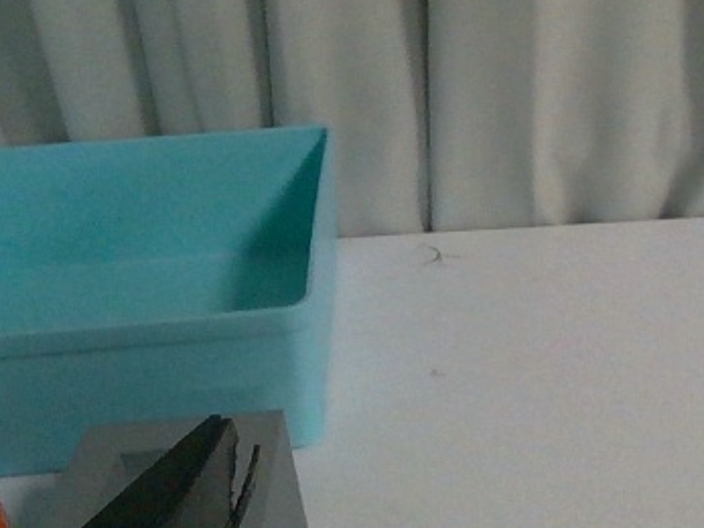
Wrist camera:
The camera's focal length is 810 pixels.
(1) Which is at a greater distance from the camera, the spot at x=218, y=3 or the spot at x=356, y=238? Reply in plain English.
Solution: It's the spot at x=356, y=238.
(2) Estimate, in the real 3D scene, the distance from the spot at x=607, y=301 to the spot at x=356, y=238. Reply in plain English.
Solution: Around 0.210 m.
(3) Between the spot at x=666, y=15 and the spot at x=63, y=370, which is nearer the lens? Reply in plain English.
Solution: The spot at x=63, y=370 is closer to the camera.
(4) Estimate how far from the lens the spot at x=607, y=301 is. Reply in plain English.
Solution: Approximately 0.552 m.
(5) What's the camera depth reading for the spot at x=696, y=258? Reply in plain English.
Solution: The depth is 0.582 m.
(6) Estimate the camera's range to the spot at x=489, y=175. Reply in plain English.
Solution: About 0.623 m from the camera.
